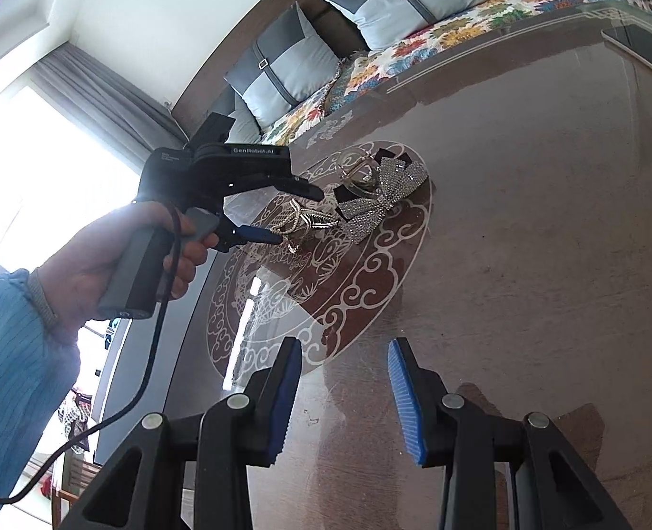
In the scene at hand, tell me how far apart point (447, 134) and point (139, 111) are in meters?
2.176

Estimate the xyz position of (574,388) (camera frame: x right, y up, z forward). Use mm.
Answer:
(114, -57, 89)

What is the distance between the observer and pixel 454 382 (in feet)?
0.451

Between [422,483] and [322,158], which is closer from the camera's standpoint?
[422,483]

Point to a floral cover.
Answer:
(433,39)

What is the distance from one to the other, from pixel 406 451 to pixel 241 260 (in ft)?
1.212

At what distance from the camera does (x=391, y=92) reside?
0.411 metres

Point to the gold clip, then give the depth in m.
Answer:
[307,223], 0.331 m

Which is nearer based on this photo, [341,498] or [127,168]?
[341,498]

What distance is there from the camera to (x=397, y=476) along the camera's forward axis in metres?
0.127

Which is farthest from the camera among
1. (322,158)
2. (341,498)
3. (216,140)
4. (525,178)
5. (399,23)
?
(399,23)

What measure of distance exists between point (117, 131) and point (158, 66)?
519 mm

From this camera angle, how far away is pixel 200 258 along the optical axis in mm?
219

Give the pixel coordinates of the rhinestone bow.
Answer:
[378,203]

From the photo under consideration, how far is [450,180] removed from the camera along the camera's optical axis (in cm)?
21.9

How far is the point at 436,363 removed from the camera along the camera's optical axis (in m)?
0.151

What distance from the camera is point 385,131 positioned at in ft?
1.133

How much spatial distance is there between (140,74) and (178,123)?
20.48 inches

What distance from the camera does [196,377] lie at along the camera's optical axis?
355mm

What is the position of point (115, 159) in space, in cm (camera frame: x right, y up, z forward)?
(-151.1, 75.4, 158.9)
